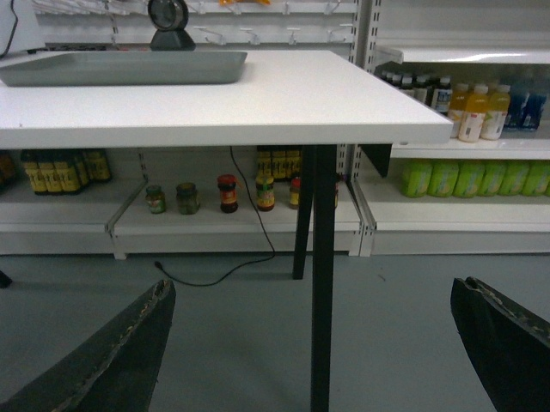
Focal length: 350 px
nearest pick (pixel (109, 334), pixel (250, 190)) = pixel (109, 334)
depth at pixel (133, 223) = 4.1 feet
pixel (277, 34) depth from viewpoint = 4.2 feet
